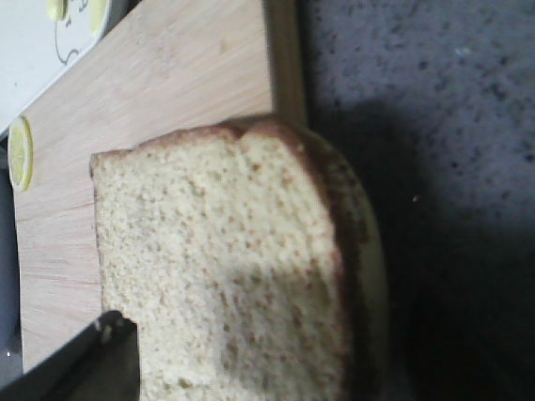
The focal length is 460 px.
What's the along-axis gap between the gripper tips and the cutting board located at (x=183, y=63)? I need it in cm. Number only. 10
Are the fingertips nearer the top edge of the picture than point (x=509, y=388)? yes
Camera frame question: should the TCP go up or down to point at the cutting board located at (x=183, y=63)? up
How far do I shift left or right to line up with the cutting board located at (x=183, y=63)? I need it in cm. 3 left
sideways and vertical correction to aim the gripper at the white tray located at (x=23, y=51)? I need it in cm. 21 left; 6 up
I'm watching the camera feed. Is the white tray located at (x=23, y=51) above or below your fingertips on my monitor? above
